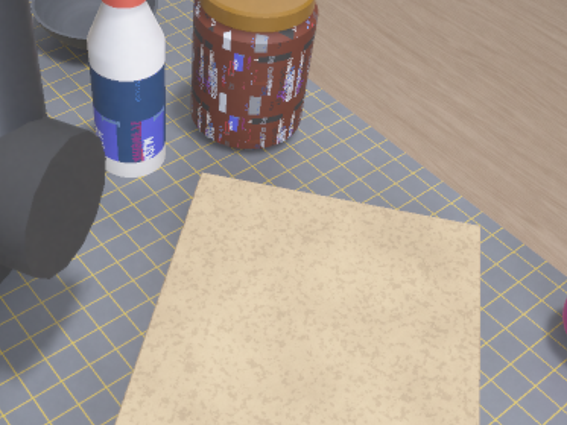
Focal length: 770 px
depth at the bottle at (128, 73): 50.1 cm
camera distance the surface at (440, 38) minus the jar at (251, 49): 148.5 cm
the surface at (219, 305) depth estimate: 45.5 cm
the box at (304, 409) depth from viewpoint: 41.5 cm
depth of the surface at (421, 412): 42.3 cm
